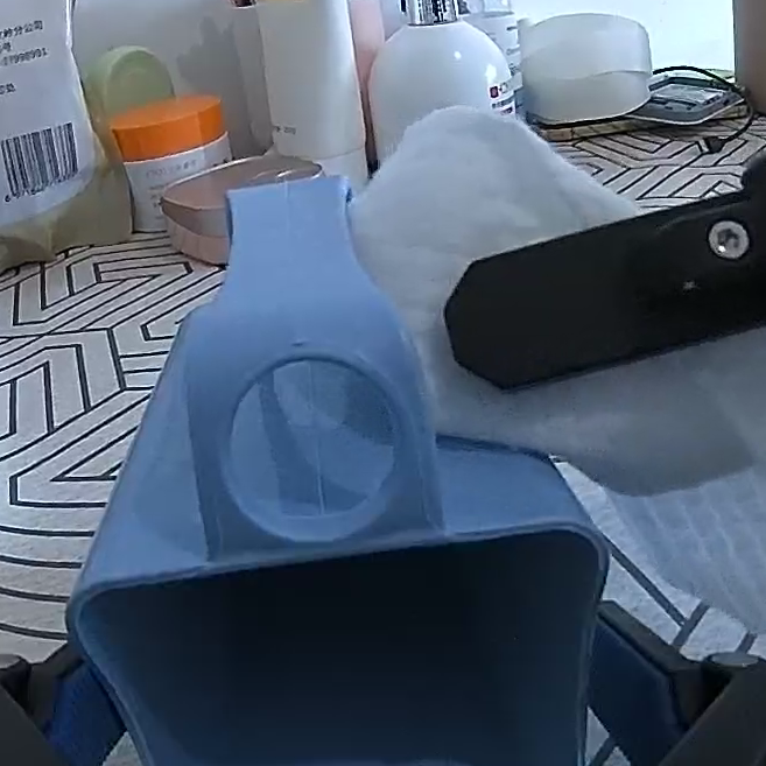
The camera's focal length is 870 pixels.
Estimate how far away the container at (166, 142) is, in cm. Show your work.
True size ≈ 5.6 cm
Opposite edges: (127, 174), (230, 150)
Size in the image = √((230 - 127)² + (174 - 150)²) = 106 px
Distance = focal length · true size / size in the image = 870 · 5.6 / 106 = 46.0 cm
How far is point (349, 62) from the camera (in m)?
0.405
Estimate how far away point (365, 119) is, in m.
0.441
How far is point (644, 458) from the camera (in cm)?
12.1
